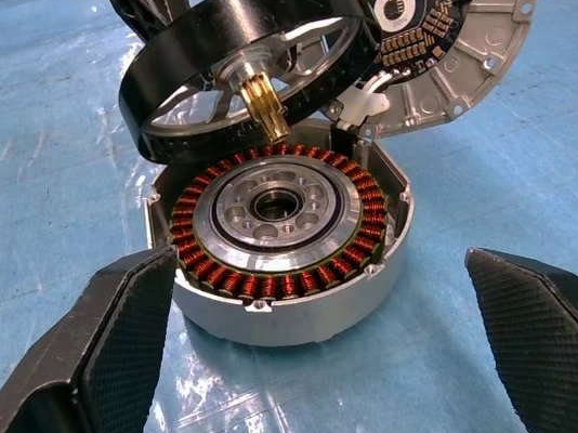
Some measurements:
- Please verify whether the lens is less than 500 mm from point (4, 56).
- yep
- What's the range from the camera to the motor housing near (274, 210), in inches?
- 6.1 in from the camera.
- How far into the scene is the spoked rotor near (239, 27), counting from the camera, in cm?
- 9.7 cm.
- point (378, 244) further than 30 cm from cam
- nope
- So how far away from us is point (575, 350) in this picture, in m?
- It's 0.068 m away.
